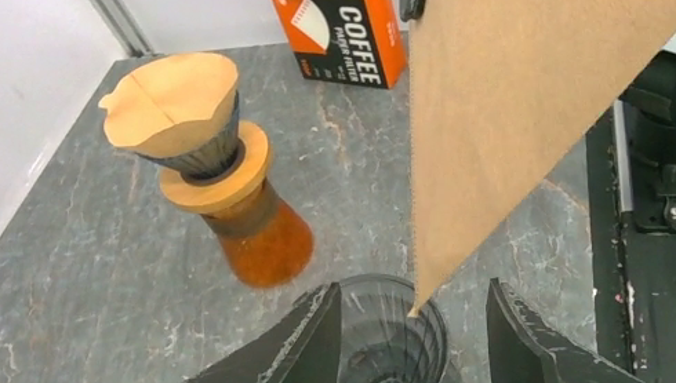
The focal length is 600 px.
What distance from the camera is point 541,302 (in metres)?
0.507

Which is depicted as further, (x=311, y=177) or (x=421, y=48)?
(x=311, y=177)

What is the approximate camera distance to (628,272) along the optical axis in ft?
1.632

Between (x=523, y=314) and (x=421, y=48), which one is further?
(x=421, y=48)

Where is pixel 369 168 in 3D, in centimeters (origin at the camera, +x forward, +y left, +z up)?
(68.0, -3.7, 2.5)

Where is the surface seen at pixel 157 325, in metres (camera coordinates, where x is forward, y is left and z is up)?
(0.626, 0.179, -0.137)

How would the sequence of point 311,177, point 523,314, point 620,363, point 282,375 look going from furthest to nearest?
point 311,177
point 620,363
point 523,314
point 282,375

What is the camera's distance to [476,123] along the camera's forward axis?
130 millimetres

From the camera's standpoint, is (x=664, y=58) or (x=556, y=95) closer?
(x=556, y=95)

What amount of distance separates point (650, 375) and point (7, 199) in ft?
2.556

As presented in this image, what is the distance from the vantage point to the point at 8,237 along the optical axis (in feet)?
2.594

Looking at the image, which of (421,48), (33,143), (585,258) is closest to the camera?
(421,48)

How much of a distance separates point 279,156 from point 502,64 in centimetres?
62.8

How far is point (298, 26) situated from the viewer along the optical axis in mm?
756

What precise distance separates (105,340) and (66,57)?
472 mm

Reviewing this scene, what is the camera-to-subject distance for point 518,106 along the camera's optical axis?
11.1 cm

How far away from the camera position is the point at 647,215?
0.519 m

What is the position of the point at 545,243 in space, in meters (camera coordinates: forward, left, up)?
(0.545, -0.198, -0.049)

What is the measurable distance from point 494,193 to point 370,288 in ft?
0.862

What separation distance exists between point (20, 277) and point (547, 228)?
1.958ft

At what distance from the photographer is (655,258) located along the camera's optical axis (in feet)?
1.628

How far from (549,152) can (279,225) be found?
1.616ft

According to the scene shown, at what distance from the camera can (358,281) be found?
37.4 cm
